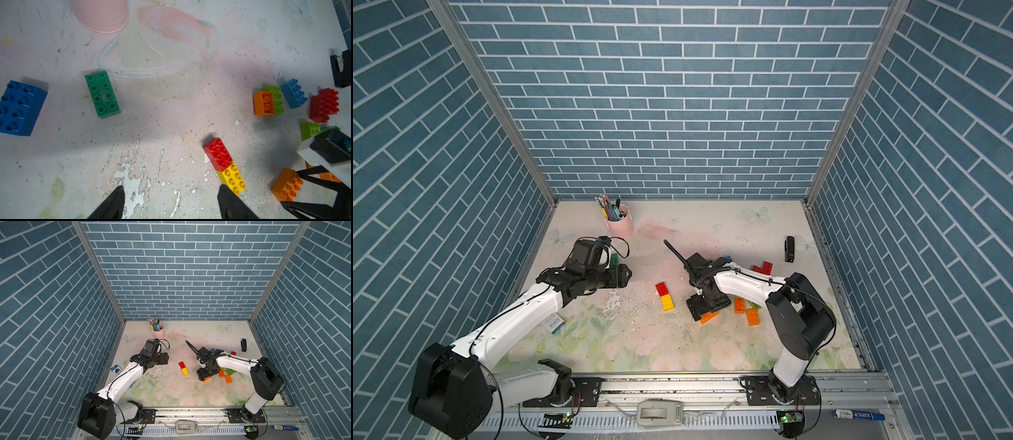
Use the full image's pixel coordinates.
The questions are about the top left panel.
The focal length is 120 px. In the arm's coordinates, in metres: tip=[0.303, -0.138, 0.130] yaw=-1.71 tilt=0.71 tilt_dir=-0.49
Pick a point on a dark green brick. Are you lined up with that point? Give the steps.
Dark green brick: at (102, 94)
Going straight down, the gripper lands at: (151, 162)
Offset right in the picture ≈ -0.081 m
Offset up in the picture ≈ 0.100 m
Picture right, in the arm's axes = (cos(yaw), sin(yaw)) = (cos(-1.71), sin(-1.71)) = (-0.139, -0.990)
Picture up, in the arm's axes = (-sin(yaw), cos(yaw)) = (0.990, -0.139)
Move = offset right · picture right + offset up · picture up = -0.081 · (-0.139, -0.990) + 0.100 · (0.990, -0.139) = (0.110, 0.066) m
Goal = tip + move = (0.303, -0.138) + (0.110, 0.066) = (0.413, -0.072) m
Distance to move = √(0.110² + 0.066²) = 0.128 m
Lined up (within 0.02 m)? 0.128 ≥ 0.02, so no
